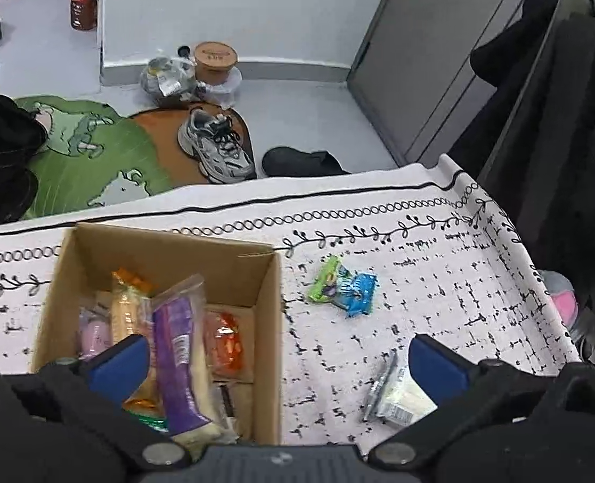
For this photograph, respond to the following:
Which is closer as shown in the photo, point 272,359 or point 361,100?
point 272,359

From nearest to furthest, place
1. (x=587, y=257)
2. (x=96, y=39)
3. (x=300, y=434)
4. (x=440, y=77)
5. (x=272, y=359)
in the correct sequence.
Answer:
(x=272, y=359) → (x=300, y=434) → (x=587, y=257) → (x=440, y=77) → (x=96, y=39)

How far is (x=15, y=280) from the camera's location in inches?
11.48

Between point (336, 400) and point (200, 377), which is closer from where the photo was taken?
point (200, 377)

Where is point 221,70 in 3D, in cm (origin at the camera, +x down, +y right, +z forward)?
(-49.8, -21.6, 106.3)

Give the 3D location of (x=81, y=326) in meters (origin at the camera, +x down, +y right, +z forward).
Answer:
(0.065, -0.162, 0.263)

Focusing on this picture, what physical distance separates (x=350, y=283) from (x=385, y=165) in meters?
0.97

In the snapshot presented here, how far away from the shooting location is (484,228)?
463 millimetres

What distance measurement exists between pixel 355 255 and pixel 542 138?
0.870ft

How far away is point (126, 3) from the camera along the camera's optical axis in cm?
93.2

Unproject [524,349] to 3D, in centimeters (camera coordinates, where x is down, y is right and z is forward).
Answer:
(12.2, 26.0, 38.6)

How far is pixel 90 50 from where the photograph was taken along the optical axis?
1174 millimetres

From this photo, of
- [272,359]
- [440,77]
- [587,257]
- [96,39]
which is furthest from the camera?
[96,39]

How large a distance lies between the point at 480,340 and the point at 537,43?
0.45 metres

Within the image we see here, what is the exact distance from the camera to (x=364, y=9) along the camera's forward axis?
1200 millimetres

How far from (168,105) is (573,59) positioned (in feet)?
3.41

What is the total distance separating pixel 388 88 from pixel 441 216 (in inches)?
37.47

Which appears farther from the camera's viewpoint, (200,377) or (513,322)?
(513,322)

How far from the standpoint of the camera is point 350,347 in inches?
13.66

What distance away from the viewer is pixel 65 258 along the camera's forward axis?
9.36 inches

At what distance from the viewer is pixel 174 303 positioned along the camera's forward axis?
0.939 ft

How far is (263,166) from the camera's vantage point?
1.04 m

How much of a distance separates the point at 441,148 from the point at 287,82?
612 millimetres
